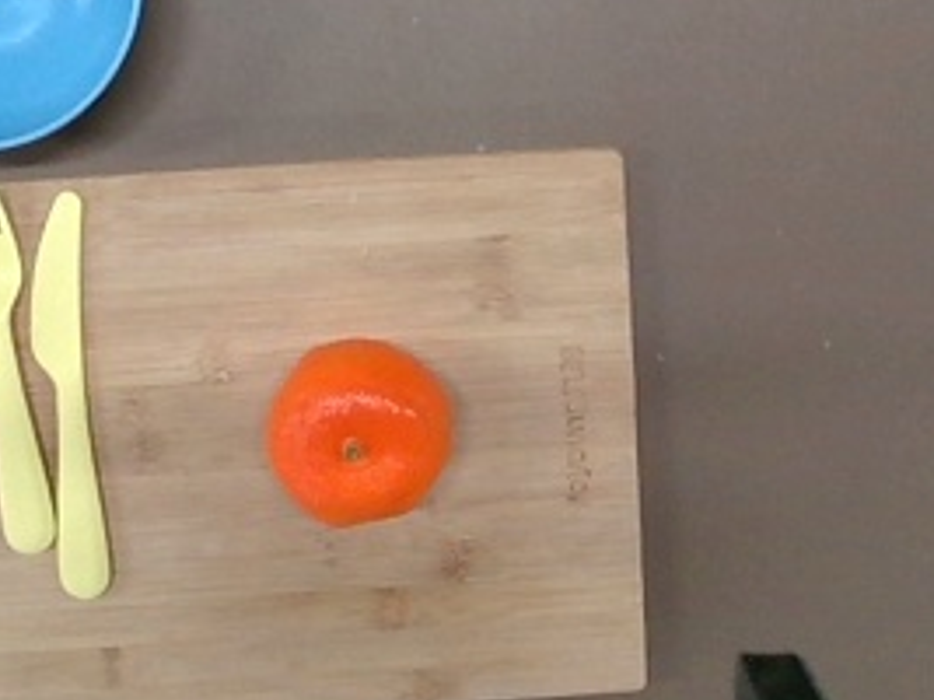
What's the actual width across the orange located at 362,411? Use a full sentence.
From the image, the width of the orange located at 362,411 is estimated at 71 mm.
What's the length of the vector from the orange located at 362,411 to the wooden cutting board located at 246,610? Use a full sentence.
Going straight from the orange located at 362,411 to the wooden cutting board located at 246,610 covers 126 mm.
